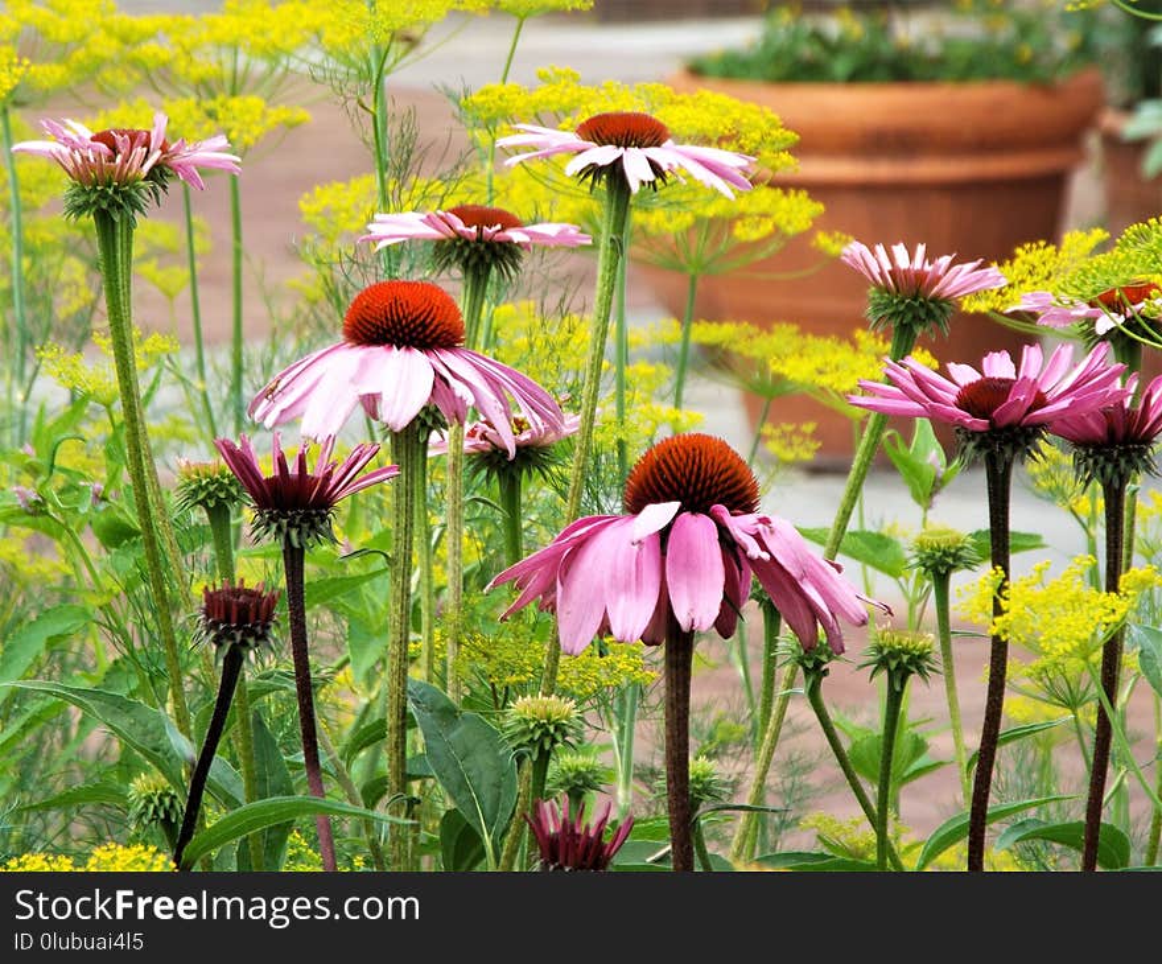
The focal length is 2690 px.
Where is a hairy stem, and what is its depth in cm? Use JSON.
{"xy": [996, 662], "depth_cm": 99.1}
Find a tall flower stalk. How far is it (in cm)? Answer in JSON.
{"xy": [112, 214], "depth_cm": 104.7}
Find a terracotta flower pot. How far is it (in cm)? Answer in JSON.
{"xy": [903, 196], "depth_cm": 317.2}
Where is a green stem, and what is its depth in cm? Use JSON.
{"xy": [134, 441], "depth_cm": 102.4}
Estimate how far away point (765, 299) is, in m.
3.250
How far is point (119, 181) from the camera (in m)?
1.047
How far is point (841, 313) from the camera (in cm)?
321.8
